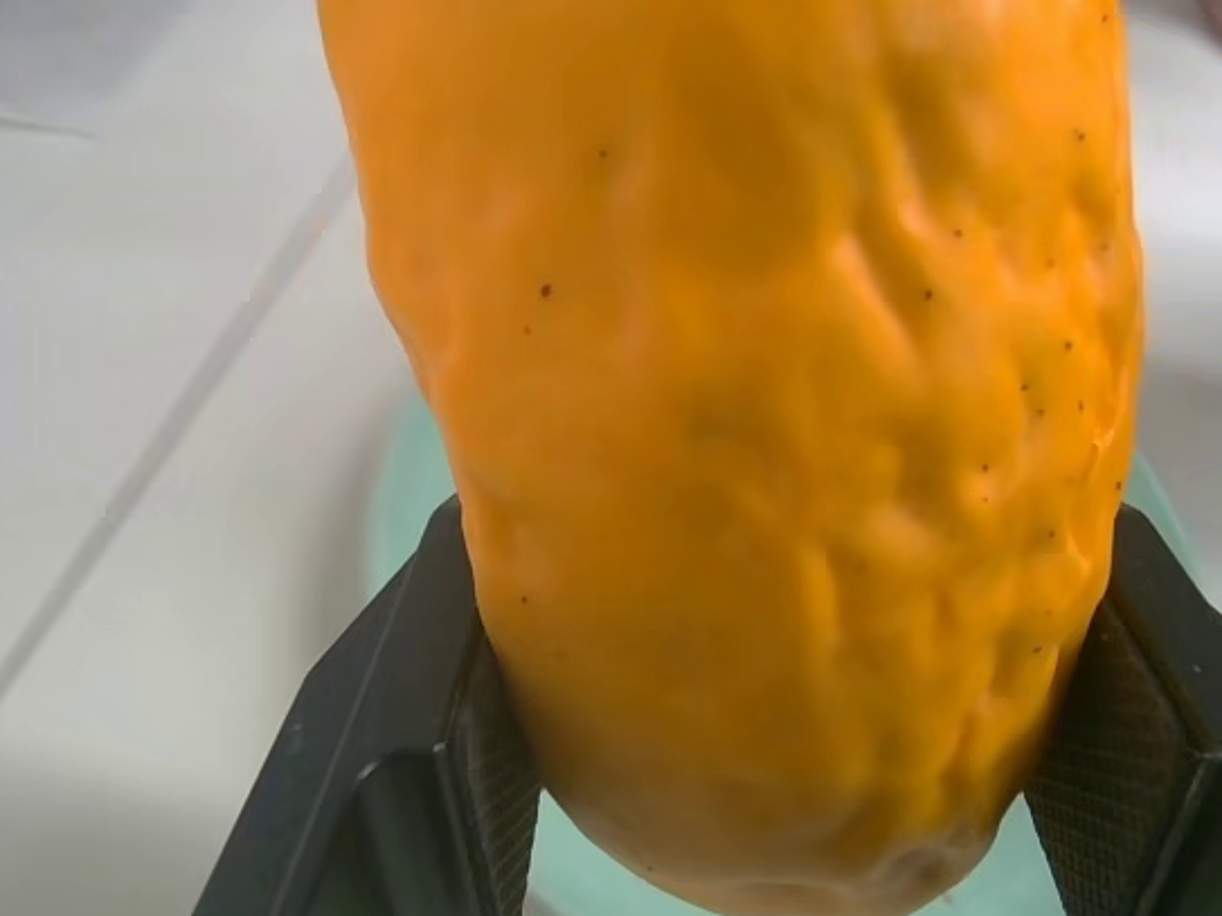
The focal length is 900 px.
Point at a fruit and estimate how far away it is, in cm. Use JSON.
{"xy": [750, 343], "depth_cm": 5.1}
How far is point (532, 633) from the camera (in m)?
0.061
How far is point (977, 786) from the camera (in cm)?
6.4
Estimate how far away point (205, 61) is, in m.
0.315
